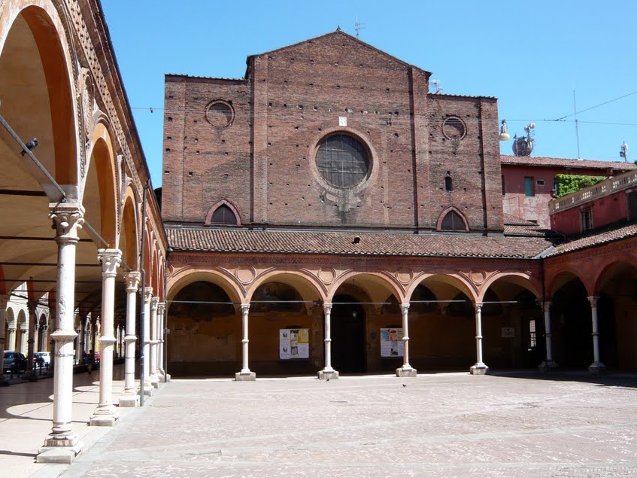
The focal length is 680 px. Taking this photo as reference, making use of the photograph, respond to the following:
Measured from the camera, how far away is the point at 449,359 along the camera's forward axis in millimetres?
31130

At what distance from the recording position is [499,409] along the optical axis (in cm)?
1450

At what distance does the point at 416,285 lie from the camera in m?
28.0

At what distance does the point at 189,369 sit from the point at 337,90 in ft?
48.7

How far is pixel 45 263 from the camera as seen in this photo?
1898 centimetres

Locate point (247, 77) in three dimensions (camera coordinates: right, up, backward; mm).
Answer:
(-3434, 7739, -32595)

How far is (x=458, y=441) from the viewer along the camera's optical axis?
32.9 feet

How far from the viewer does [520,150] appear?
52.9 metres

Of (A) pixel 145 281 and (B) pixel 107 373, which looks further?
(A) pixel 145 281

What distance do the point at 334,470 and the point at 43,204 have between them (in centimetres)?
870

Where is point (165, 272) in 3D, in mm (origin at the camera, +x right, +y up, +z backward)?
(-5675, -1252, -25019)

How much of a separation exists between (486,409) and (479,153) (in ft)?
72.6

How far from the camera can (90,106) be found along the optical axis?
8701mm

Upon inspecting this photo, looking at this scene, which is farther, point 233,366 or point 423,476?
point 233,366

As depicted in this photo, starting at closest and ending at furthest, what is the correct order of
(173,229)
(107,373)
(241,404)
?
1. (107,373)
2. (241,404)
3. (173,229)

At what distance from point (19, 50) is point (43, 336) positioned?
4184 cm

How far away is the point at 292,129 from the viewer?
104ft

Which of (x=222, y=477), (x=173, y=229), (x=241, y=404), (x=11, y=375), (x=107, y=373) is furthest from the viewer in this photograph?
(x=173, y=229)

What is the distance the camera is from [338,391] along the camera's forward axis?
812 inches

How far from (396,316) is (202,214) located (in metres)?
9.79

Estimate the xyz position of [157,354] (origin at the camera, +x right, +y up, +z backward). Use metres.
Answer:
(-5.64, -4.03, -23.67)

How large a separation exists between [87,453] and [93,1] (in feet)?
18.5

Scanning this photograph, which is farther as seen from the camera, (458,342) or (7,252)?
(458,342)
